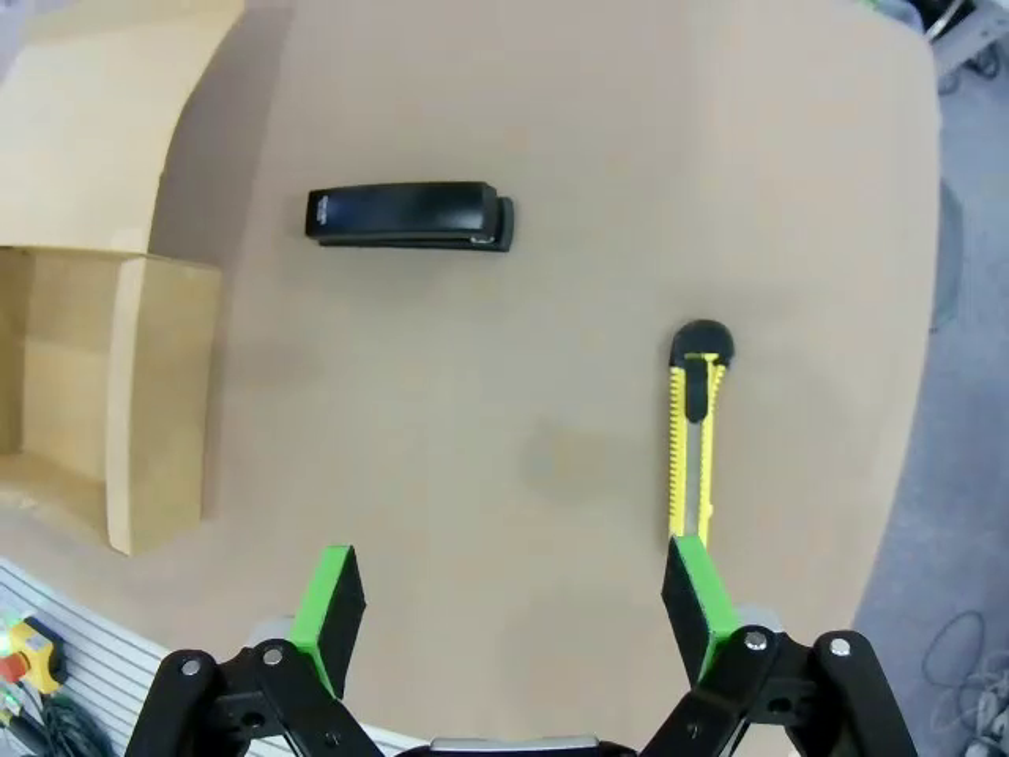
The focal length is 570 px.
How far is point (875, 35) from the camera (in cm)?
29.0
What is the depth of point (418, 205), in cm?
28.5
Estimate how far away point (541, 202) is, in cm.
32.5
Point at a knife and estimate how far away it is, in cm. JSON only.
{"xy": [691, 443], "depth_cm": 32.4}
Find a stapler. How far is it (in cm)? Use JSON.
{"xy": [409, 216], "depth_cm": 28.7}
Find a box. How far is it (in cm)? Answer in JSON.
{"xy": [158, 402], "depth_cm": 30.1}
